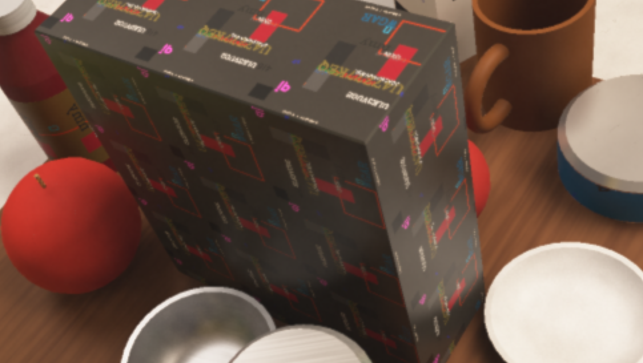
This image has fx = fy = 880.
> Tell me how far into the scene the bowl at (574,315) sits, measured from the camera. I need it in centimetres.
45.5
> Tell me how far into the scene the box at (286,145) sits, measured from the camera. I need it in centimetres.
33.2
> Tell me how far into the scene the surface at (615,361) sits, measured from the camera. I need it in centimetres.
43.3
